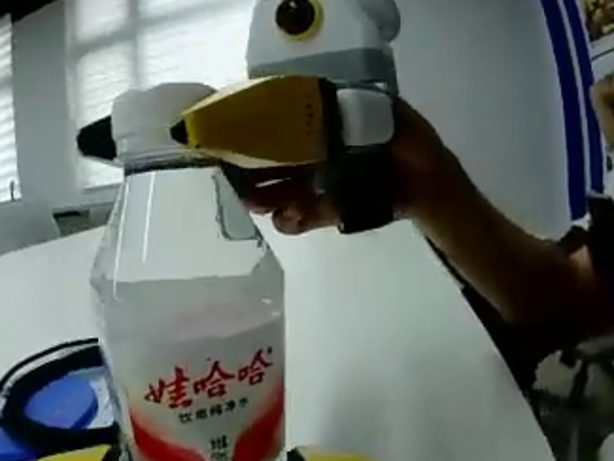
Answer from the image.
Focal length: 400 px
- Pixel <263, 99> closer than pixel <399, 435>? (yes/no)
- Yes.
- Depth to pixel <144, 246>, please. Reply in plain English.
- Depth: 3.5 in.
- How do pixel <429, 10> and pixel <8, 108> compare, which is closer to the camera? Reply in plain English.
- It's pixel <429, 10>.
